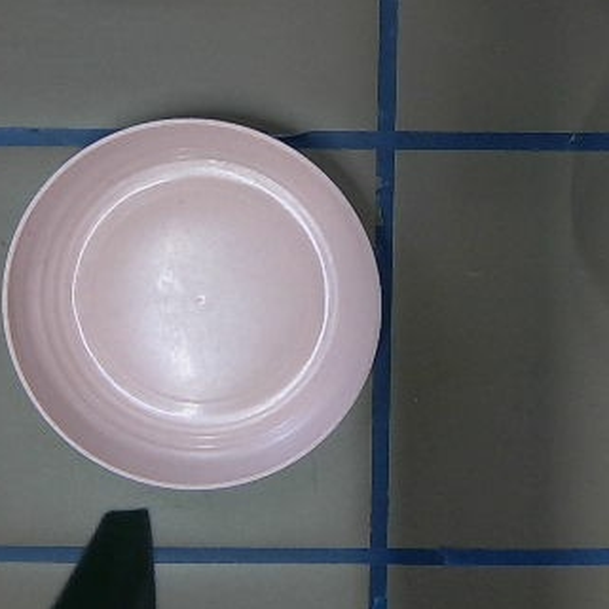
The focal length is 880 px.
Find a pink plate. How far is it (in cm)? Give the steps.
Position in the image: (192, 281)
Edges: (6, 264), (374, 342)
Apparent size = √((374 − 6)² + (342 − 264)²) = 376 px
Physical size ≈ 20.3 cm
Distance from the camera = focal length × physical size / apparent size = 880 × 20.3 / 376 = 47.5 cm
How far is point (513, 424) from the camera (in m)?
0.505
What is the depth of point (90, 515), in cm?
51.2
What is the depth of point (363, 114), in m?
0.485
